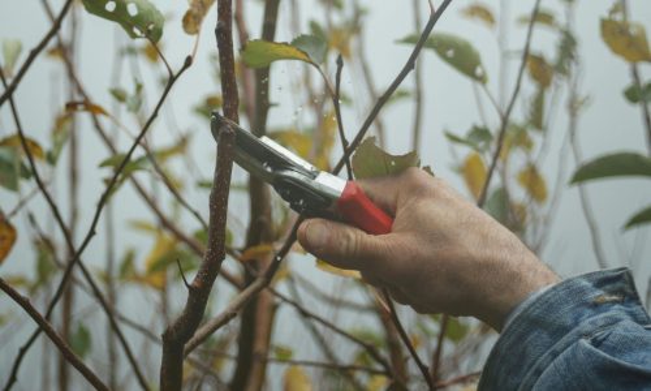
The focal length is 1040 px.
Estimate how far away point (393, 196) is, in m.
0.603
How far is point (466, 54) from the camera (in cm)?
71.8
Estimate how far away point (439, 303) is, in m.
0.580
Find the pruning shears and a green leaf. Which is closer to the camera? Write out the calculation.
Pruning shears: at (304, 181), depth ≈ 56.5 cm
Green leaf: at (455, 54), depth ≈ 71.5 cm
Comparison: 56.5 < 71.5
Closer to the camera: pruning shears
